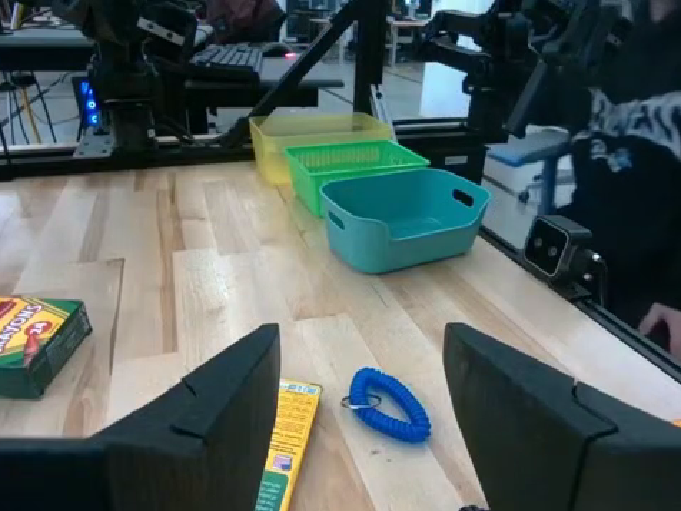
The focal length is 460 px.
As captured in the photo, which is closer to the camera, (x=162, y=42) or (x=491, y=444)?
(x=491, y=444)

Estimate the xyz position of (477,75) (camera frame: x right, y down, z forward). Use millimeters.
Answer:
(235, -311, 808)

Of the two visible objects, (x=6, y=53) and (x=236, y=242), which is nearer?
(x=236, y=242)

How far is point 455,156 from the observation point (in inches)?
32.58

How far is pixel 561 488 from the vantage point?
0.065 metres

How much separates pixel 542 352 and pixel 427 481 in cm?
14.6

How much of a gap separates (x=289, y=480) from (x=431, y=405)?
10.3cm

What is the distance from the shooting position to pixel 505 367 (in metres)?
0.082

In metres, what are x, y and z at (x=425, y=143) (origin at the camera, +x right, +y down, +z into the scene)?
(0.145, -0.192, 0.805)

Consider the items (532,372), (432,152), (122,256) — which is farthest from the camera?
(432,152)

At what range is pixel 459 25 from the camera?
2.872ft

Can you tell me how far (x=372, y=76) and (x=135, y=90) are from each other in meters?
0.348

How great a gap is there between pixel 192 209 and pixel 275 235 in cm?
12.2

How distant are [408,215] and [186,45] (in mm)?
308

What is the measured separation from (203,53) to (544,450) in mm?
1180

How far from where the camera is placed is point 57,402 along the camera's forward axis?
274 mm

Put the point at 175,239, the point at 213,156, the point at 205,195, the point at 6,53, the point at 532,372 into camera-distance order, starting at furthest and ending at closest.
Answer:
the point at 6,53
the point at 213,156
the point at 205,195
the point at 175,239
the point at 532,372

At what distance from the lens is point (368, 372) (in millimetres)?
298

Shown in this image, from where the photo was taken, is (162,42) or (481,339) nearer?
(481,339)

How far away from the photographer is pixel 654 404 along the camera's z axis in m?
0.295

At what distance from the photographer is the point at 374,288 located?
1.324ft

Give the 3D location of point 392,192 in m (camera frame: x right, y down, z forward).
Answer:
(0.054, -0.066, 0.490)

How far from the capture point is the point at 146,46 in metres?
0.501
